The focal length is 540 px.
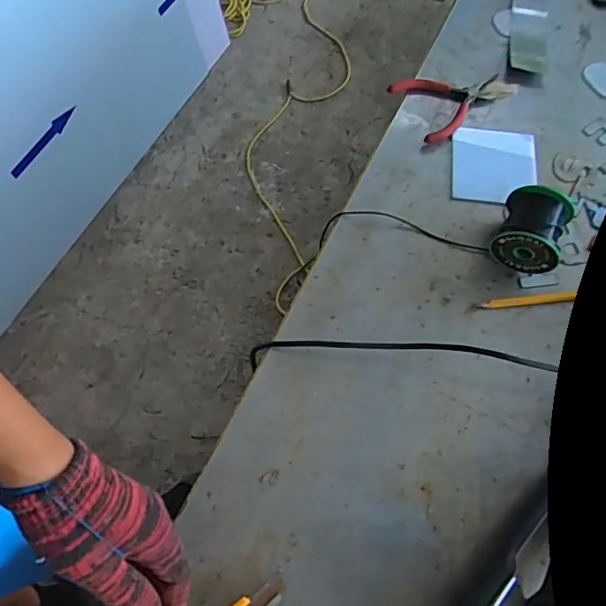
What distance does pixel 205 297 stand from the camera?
54.44 inches

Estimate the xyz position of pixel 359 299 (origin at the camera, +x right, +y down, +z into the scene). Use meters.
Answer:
(0.061, -0.003, 0.587)

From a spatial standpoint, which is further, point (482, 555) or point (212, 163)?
point (212, 163)

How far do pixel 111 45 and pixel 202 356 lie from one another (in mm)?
794

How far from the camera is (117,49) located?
4.379 feet

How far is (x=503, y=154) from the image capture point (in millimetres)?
651

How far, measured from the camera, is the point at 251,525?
0.491 metres

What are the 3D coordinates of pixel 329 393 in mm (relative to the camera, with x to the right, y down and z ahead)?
(27, 91, 540)

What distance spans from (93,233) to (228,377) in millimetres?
564

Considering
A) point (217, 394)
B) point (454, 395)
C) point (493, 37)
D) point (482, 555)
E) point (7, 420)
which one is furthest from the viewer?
point (217, 394)

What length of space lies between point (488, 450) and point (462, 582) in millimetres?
123

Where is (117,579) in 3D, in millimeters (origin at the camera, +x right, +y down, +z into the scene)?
(-120, 180, 350)

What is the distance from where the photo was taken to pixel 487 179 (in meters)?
0.642

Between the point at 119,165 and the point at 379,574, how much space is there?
1324 millimetres

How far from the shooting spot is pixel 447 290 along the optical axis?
59.7cm

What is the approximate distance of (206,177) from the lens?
153.6 cm

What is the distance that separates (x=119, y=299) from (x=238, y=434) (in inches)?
38.54

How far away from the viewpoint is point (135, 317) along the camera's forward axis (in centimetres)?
136.1

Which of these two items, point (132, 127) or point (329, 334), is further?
point (132, 127)

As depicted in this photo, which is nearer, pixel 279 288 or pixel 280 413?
pixel 280 413

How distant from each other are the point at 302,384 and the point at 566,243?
0.353m

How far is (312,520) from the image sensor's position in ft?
1.616

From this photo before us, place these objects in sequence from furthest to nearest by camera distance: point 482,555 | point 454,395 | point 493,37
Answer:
point 493,37 > point 454,395 > point 482,555
